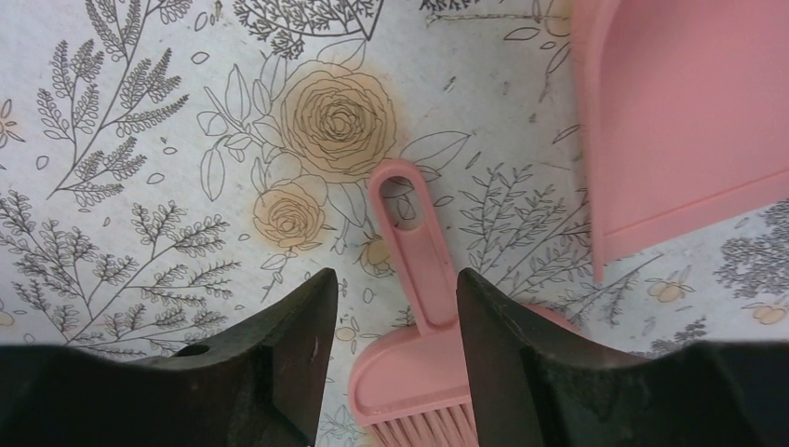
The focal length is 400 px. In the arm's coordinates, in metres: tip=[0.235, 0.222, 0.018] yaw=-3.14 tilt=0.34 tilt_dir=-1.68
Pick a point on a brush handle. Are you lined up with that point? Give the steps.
Brush handle: pixel (418, 246)
Going straight down, the gripper lands at: (395, 257)
Gap right in the image ≈ 0.009 m
Gap up in the image ≈ 0.004 m
Image right, in the arm's axes = (cos(yaw), sin(yaw)) = (cos(-3.14), sin(-3.14)) = (-1.000, -0.002)
Image up, in the arm's axes = (-sin(yaw), cos(yaw)) = (0.002, -1.000)
Move = gap right × image right + gap up × image up = 0.009 × (-1.000, -0.002) + 0.004 × (0.002, -1.000) = (-0.009, -0.004) m
New position = tip + move = (0.235, 0.222) + (-0.009, -0.004) = (0.226, 0.218) m
Length of the move = √((-0.009)² + (-0.004)²) = 0.010 m
Lined up (within 0.02 m)? 0.010 < 0.02, so yes
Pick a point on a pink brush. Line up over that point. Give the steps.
Pink brush: pixel (409, 396)
Going straight down, the gripper lands at: (395, 257)
Gap right in the image ≈ 0.006 m
Gap up in the image ≈ -0.084 m
Image right, in the arm's axes = (cos(yaw), sin(yaw)) = (cos(-3.14), sin(-3.14)) = (-1.000, -0.002)
Image up, in the arm's axes = (-sin(yaw), cos(yaw)) = (0.002, -1.000)
Move = gap right × image right + gap up × image up = 0.006 × (-1.000, -0.002) + (-0.084) × (0.002, -1.000) = (-0.006, 0.084) m
New position = tip + move = (0.235, 0.222) + (-0.006, 0.084) = (0.229, 0.306) m
Length of the move = √((-0.006)² + 0.084²) = 0.084 m
Lined up already (within 0.02 m)? 0.084 ≥ 0.02, so no
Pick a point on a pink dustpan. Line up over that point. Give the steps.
Pink dustpan: pixel (680, 60)
Going straight down, the gripper lands at: (395, 257)
Gap right in the image ≈ 0.092 m
Gap up in the image ≈ 0.073 m
Image right, in the arm's axes = (cos(yaw), sin(yaw)) = (cos(-3.14), sin(-3.14)) = (-1.000, -0.002)
Image up, in the arm's axes = (-sin(yaw), cos(yaw)) = (0.002, -1.000)
Move = gap right × image right + gap up × image up = 0.092 × (-1.000, -0.002) + 0.073 × (0.002, -1.000) = (-0.092, -0.073) m
New position = tip + move = (0.235, 0.222) + (-0.092, -0.073) = (0.143, 0.149) m
Length of the move = √((-0.092)² + (-0.073)²) = 0.117 m
Lined up already (within 0.02 m)? 0.117 ≥ 0.02, so no
